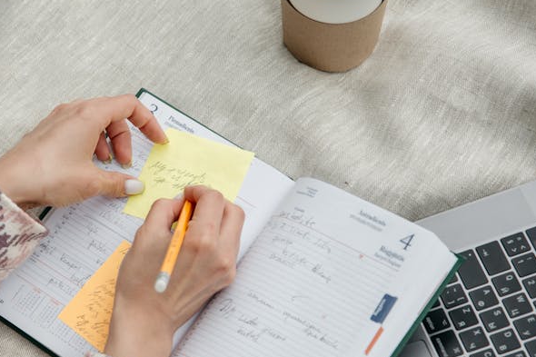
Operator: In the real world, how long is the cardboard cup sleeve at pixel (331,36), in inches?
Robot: 2.9 in.
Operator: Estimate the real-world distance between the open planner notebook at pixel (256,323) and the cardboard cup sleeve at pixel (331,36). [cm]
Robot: 23.7 cm.
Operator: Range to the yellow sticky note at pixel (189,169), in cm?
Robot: 107.2 cm.
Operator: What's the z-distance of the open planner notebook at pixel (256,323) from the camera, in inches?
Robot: 39.0 in.
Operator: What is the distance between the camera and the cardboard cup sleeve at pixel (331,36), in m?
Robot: 1.065 m.
